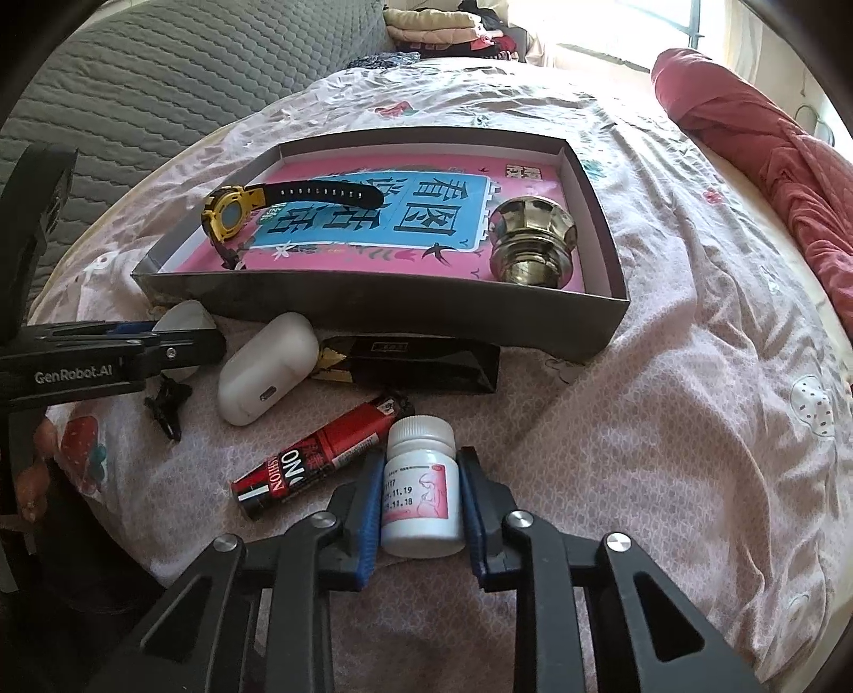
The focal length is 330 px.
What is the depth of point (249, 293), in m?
0.14
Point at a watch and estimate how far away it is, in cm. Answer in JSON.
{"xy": [235, 214], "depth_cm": 19.7}
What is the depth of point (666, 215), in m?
0.21
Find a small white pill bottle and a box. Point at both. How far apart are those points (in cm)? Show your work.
Small white pill bottle: at (421, 491), depth ≈ 9.3 cm
Box: at (373, 304), depth ≈ 13.3 cm
Difference in the image plane ≈ 6.6 cm
Depth difference = 13.3 - 9.3 = 4.0 cm
Distance = √(difference in the image plane² + depth difference²) = √(6.6² + 4.0²) = 7.7 cm
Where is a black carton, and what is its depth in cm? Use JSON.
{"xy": [421, 363], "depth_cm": 13.0}
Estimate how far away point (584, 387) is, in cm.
12.2
